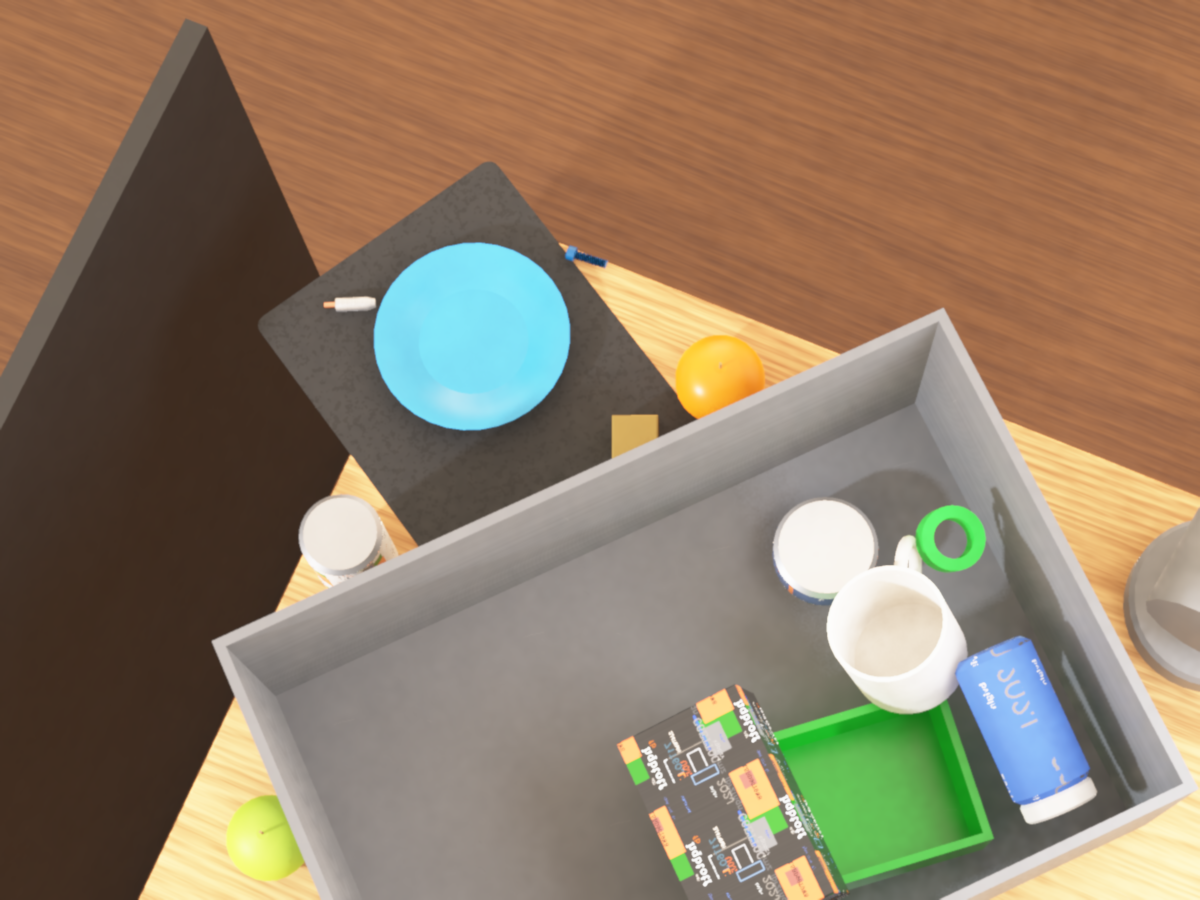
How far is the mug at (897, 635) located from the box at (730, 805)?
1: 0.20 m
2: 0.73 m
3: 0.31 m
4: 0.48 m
1: 0.20 m
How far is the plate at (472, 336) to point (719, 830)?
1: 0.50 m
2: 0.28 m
1: 0.50 m
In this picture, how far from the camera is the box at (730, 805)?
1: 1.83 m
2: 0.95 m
1: 1.83 m
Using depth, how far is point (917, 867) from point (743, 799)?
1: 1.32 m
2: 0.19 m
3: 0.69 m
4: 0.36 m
2: 0.19 m
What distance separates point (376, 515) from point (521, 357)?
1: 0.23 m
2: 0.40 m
1: 0.23 m
